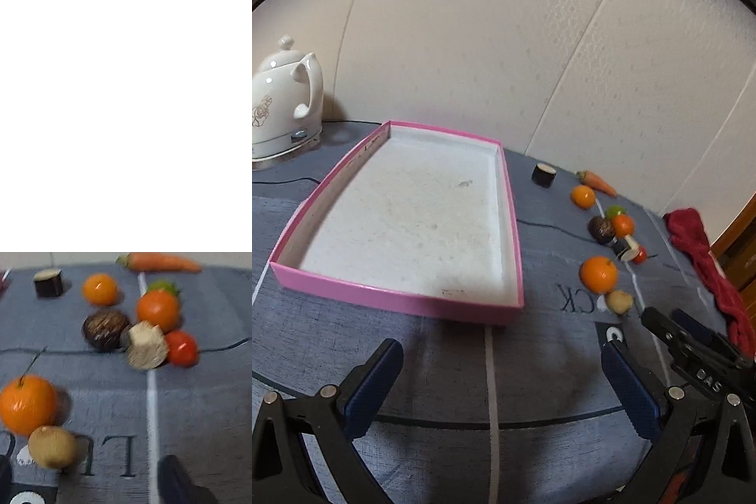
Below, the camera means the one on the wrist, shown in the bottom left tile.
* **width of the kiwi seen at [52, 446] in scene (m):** 0.030
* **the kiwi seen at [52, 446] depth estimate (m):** 0.151
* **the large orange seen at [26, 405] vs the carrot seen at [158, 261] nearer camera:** large orange
